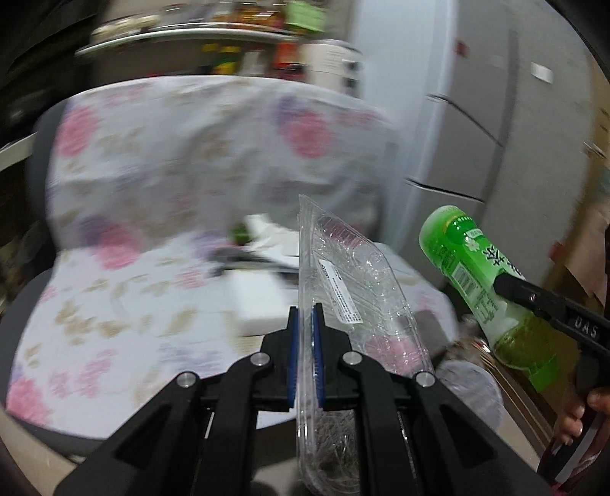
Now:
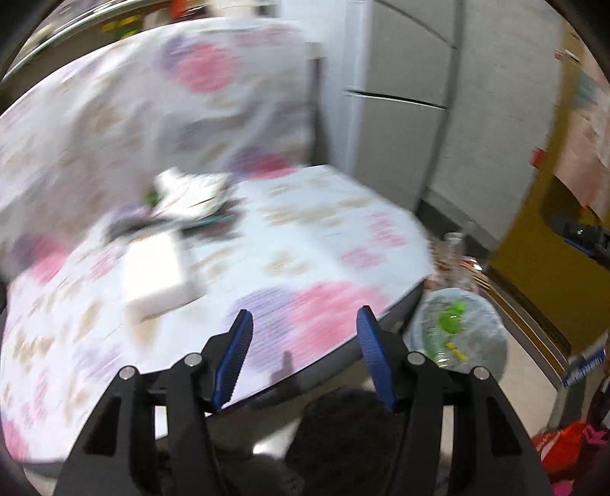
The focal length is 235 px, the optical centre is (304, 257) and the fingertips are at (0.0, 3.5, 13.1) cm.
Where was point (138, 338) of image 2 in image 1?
[240, 351]
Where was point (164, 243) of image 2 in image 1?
[269, 281]
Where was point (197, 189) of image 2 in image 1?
[294, 242]
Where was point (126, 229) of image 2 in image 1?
[225, 257]
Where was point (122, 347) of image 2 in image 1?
[220, 354]
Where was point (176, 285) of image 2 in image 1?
[285, 317]
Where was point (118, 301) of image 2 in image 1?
[218, 315]
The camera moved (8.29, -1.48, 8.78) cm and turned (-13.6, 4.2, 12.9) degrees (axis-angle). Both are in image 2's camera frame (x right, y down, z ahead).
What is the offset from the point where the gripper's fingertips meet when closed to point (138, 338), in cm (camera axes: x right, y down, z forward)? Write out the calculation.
Match in image 1: (240, 351)
Lens distortion: too large to triangulate
Depth ≈ 17.1 cm
Right of the camera ≈ -15.7 cm
Down from the camera ≈ 7.7 cm
From the fingertips = (right, down, depth) - fingertips = (-15.7, 7.7, 17.1) - (0.0, 3.5, 13.1) = (-15.7, 4.2, 4.0) cm
If I closed now, would that point be between the fingertips? no
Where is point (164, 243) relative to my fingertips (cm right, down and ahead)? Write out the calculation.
Match in image 1: (269, 281)
Lens distortion: too large to triangulate
Depth ≈ 22.9 cm
Right of the camera ≈ -15.6 cm
Down from the camera ≈ -1.5 cm
From the fingertips = (right, down, depth) - fingertips = (-15.6, -1.5, 22.9) - (0.0, 3.5, 13.1) = (-15.6, -5.0, 9.8) cm
If I closed now, would that point be between the fingertips? no
